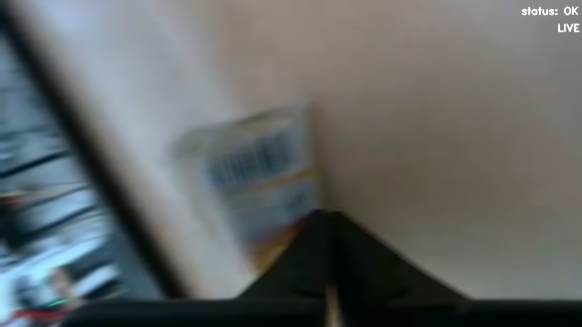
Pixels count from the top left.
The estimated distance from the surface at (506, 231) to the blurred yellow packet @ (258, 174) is 2.4 inches.
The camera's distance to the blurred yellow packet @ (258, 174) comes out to 3.9 inches.
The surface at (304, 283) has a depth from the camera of 2.5 inches.
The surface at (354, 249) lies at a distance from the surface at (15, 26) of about 10.5 inches.
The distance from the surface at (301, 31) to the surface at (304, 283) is 2.2 inches.
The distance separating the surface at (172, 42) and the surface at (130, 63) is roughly 1.5 inches.
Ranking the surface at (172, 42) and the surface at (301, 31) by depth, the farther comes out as the surface at (172, 42).
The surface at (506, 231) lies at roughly 2.8 inches from the camera.
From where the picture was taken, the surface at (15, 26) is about 8.9 inches away.
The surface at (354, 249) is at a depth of 3.1 inches.
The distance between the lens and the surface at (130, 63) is 5.7 inches.
